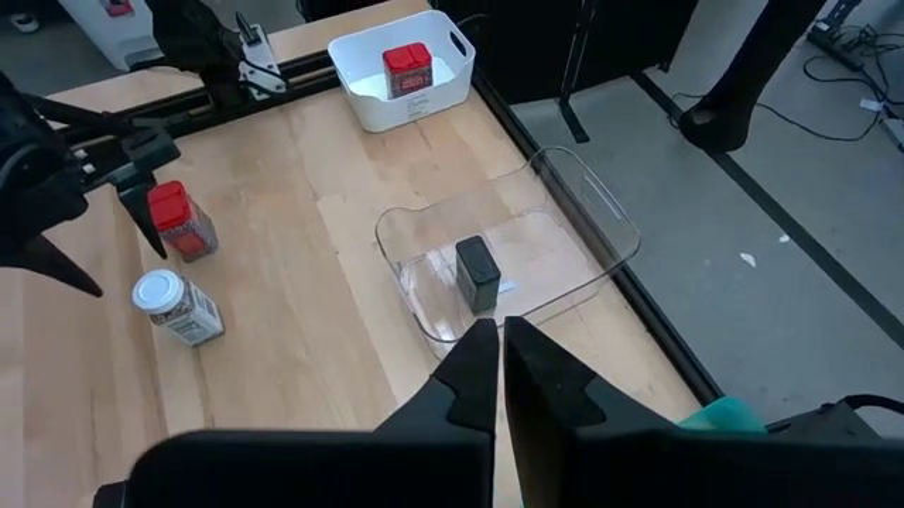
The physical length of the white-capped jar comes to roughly 10.6 centimetres.
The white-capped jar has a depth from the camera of 46.6 centimetres.
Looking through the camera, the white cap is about 45.3 centimetres away.
